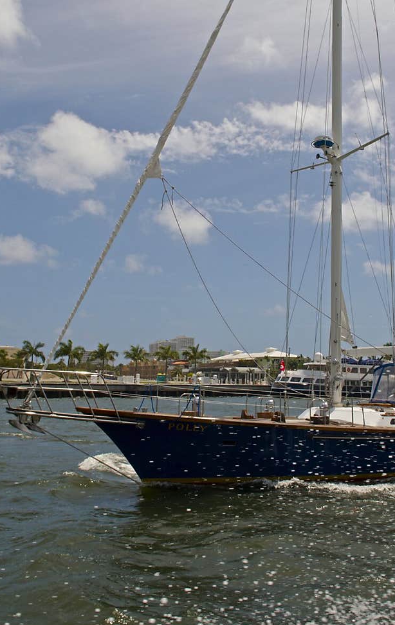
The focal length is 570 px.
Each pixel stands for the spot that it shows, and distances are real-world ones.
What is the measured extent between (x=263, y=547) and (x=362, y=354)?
22.2 metres

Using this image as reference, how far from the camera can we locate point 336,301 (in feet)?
57.7

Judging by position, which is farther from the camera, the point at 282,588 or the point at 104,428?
the point at 104,428

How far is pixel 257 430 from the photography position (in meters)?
13.7

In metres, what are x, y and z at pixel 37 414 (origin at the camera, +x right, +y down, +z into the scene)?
(-3.33, 2.14, 12.14)

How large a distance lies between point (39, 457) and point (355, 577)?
15696 millimetres

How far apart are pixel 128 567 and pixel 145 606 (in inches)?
63.0

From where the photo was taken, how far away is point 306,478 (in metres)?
14.6

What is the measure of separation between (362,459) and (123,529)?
657 centimetres

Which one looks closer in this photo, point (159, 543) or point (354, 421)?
point (159, 543)

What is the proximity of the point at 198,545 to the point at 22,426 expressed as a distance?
4.78 meters

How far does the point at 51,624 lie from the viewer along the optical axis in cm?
728

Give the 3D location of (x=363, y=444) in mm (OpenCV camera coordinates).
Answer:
(4299, 3406, 14522)

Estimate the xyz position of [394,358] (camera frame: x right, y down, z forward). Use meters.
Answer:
(6.32, 1.47, 17.87)

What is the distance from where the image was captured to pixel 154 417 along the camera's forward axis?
44.2 feet

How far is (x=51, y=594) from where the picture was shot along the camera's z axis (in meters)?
8.23

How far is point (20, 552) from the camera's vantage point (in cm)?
1004

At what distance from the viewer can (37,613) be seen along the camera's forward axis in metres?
7.60

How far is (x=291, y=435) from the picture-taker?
1396cm

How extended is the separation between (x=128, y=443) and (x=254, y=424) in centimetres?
306

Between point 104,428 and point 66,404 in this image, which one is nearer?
point 104,428

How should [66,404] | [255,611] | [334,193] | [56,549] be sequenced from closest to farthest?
[255,611] → [56,549] → [334,193] → [66,404]

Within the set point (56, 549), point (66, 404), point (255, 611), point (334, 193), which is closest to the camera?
point (255, 611)
